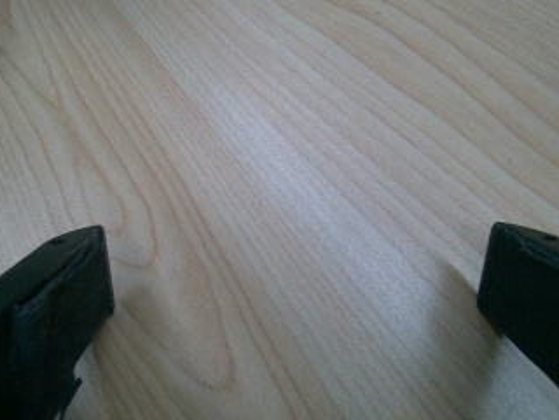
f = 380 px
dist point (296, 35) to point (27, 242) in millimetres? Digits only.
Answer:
113
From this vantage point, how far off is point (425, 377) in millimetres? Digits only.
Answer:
89
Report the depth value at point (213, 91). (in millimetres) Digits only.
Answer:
127
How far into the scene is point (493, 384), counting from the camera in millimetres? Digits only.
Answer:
89
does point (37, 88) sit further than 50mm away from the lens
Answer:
yes
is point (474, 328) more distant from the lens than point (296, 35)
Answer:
no
